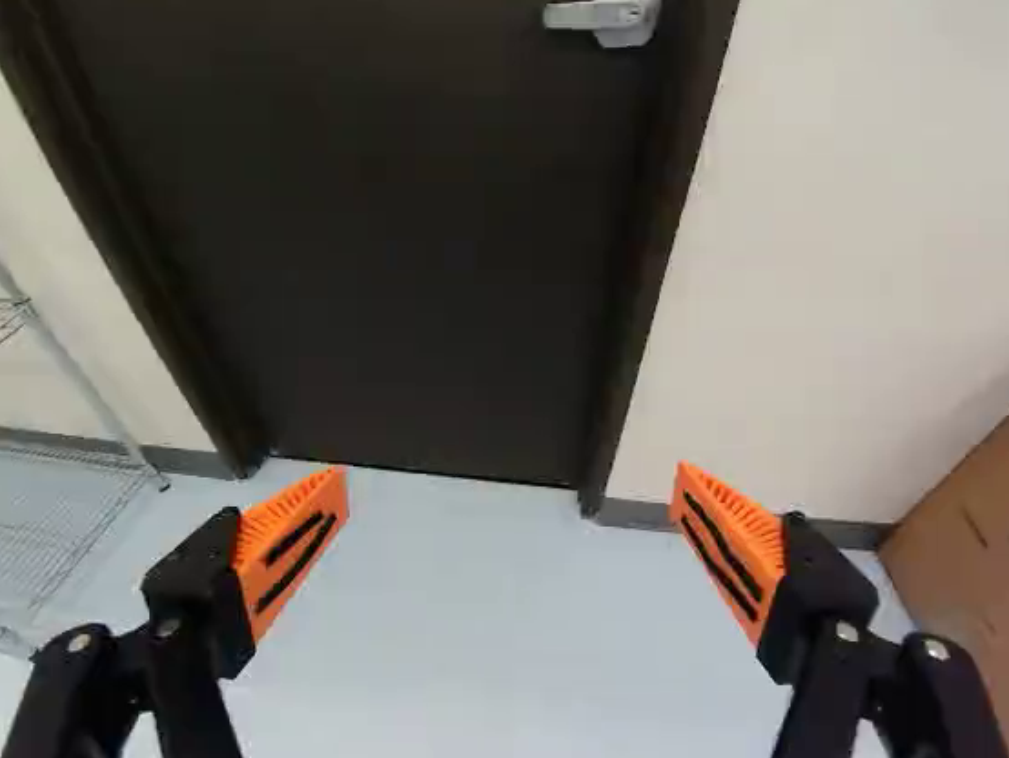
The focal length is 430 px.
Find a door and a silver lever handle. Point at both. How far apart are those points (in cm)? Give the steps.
Door: pixel (357, 210), depth: about 75.0 cm
Silver lever handle: pixel (611, 10), depth: about 51.2 cm
Difference in the image plane: about 40.8 cm
Depth difference = 75.0 - 51.2 = 23.8 cm
Distance = sqrt(difference in the image plane^2 + depth difference^2) = sqrt(40.8^2 + 23.8^2) = 47.2 cm
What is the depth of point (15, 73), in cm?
56.7
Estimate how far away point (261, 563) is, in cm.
12.7
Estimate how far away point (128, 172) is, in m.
0.739
